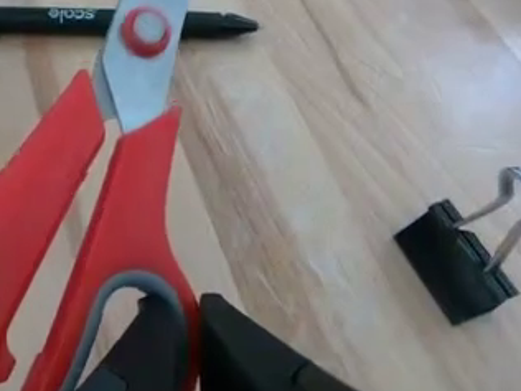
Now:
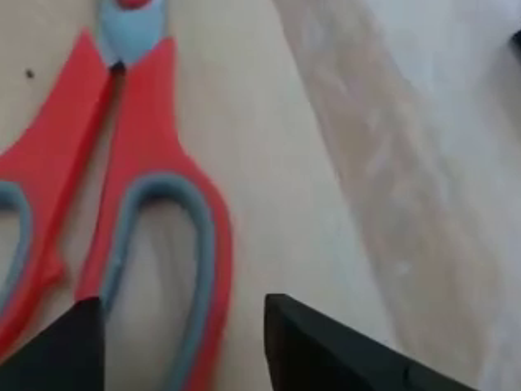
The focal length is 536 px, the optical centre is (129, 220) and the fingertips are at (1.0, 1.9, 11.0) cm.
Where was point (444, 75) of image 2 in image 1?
[345, 267]
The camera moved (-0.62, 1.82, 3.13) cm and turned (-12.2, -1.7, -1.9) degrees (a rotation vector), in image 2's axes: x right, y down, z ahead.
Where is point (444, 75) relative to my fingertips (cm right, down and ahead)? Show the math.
Same point in image 1: (345, 267)
Lens distortion: small
Without the rotation = (345, 267) rotated by (12.2, 1.7, 1.9) degrees = (365, 160)
Shift in y = 160 - 75 = 85 px
Pixels from centre = 160 - 220 = -60 px
Depth = (focal length * move down - pixels from centre * move ahead) / shift = (536 * 1.82 - (-60) * 3.13) / 85 = (975.52 - (-187.8)) / 85 = 1163.32 / 85 = 13.7 cm
Right of the camera = (x - centre x) * depth / focal length = (444 - 129) * 13.7 / 536 = 8.1 cm
Down from the camera = (y - centre y) * depth / focal length = (75 - 220) * 13.7 / 536 = -3.7 cm
From the fingertips = (right, down, depth) - fingertips = (8.1, -3.7, 13.7) - (1.0, 1.9, 11.0) = (7.1, -5.6, 2.7) cm
Between the fingers? no
